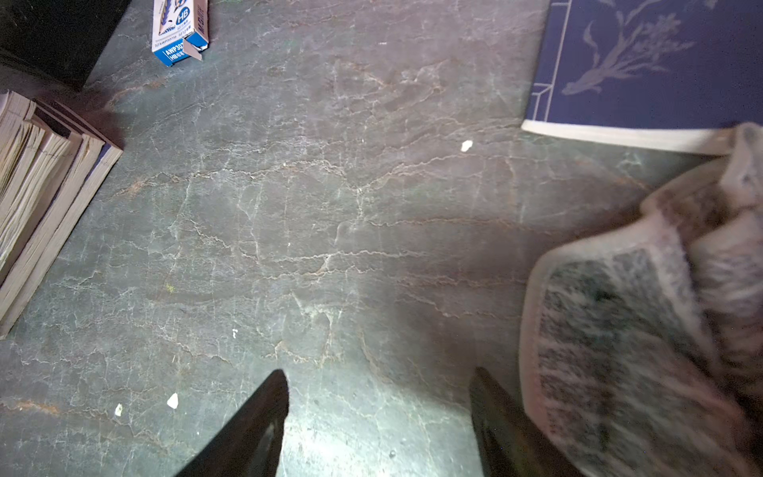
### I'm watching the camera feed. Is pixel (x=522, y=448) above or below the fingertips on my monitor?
below

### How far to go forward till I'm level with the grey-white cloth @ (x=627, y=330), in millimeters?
23 mm

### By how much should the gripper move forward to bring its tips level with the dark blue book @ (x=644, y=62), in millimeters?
90 mm

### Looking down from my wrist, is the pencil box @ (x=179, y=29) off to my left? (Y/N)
Y

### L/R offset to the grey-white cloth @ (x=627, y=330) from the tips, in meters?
0.106 m right

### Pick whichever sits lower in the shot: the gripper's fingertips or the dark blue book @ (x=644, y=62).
the gripper's fingertips

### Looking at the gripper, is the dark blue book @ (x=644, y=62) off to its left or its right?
right

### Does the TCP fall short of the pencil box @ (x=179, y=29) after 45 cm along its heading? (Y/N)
N

